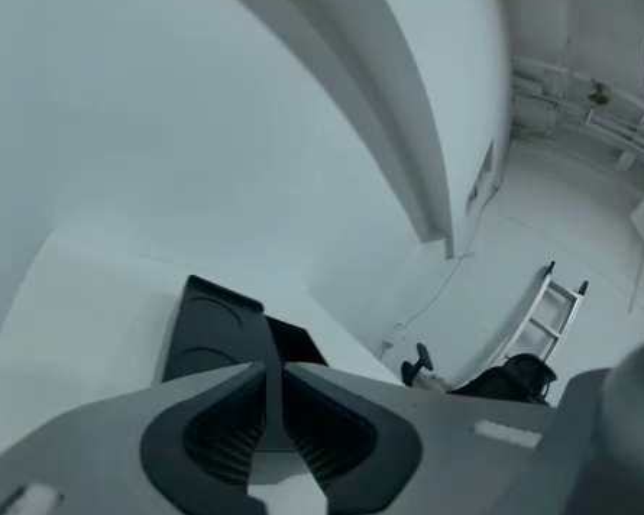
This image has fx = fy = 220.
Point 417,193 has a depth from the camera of 1101 mm.
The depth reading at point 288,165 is 500 mm.
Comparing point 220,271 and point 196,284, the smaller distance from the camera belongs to point 196,284.
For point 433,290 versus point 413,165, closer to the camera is point 413,165.
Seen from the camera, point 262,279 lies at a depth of 622 mm.
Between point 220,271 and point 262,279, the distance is 148 mm.
